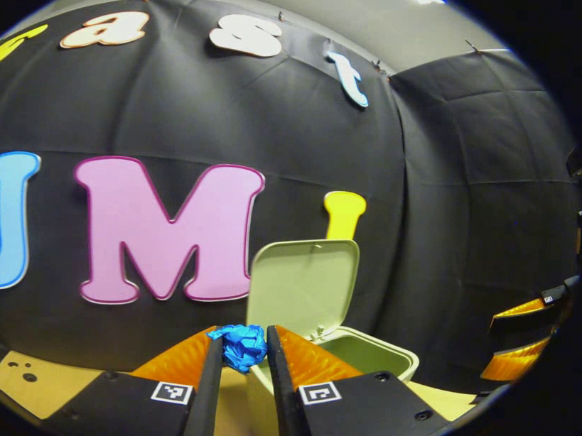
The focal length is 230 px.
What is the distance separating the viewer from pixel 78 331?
247 mm

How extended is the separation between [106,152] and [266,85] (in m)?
0.41

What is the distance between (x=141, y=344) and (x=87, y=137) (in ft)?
1.61

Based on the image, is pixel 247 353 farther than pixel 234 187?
No

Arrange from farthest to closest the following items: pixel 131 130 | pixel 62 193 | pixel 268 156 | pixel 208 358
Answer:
pixel 268 156, pixel 131 130, pixel 62 193, pixel 208 358

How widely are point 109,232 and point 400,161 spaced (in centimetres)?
96.0

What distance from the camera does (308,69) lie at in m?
0.56

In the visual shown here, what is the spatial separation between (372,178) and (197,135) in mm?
536

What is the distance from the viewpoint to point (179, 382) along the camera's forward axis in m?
0.06

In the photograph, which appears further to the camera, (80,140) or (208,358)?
(80,140)

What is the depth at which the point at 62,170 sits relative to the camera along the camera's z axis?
0.762ft

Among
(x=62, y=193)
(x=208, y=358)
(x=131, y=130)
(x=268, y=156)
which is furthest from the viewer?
(x=268, y=156)

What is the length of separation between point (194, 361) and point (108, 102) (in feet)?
1.59

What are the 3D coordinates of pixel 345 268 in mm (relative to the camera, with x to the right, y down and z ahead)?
(93, 93, 362)

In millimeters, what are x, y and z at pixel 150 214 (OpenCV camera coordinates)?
(-242, -8, 340)

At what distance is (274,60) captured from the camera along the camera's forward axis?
494mm

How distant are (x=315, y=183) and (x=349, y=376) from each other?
51.2 cm

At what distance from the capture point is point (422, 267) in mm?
727

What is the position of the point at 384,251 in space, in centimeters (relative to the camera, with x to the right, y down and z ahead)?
(33.5, 12.8, 74.7)

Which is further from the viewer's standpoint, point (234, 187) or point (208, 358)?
point (234, 187)

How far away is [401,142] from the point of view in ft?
2.75

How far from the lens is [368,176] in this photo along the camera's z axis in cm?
68.3

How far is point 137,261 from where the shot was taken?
0.33 metres
